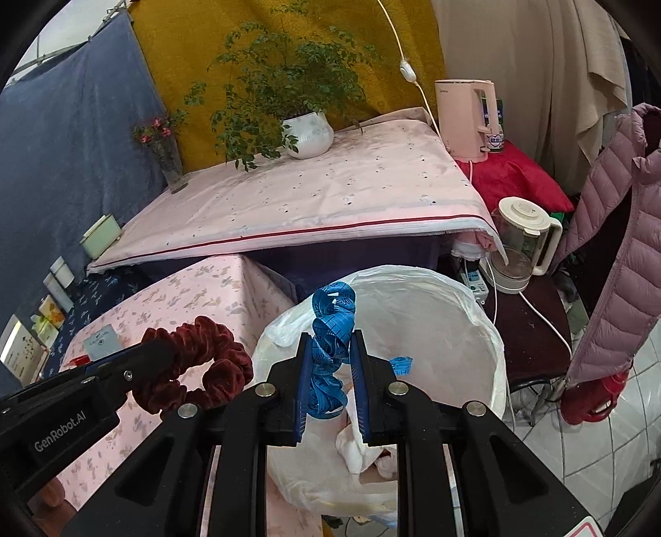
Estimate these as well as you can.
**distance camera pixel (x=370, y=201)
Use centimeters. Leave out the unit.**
40.1

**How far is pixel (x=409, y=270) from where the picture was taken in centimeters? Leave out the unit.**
27.5

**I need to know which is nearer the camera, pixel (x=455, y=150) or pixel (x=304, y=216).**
pixel (x=304, y=216)

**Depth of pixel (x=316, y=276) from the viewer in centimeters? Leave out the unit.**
69.4

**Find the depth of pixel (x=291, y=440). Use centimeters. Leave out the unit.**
6.4

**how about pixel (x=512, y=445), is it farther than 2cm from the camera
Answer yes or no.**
Yes

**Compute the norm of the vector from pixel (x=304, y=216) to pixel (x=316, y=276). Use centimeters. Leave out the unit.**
29.4

